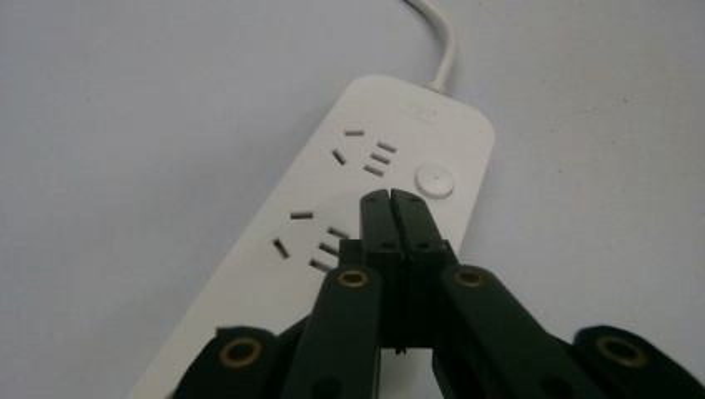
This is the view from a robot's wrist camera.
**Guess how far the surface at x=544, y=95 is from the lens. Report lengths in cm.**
20.9 cm

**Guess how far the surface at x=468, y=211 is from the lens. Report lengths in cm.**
12.9 cm

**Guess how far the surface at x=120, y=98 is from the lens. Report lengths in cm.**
18.7 cm

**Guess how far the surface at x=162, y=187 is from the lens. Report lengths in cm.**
16.1 cm

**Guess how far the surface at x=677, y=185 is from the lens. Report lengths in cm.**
18.0 cm

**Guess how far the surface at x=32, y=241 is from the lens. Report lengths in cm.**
14.4 cm

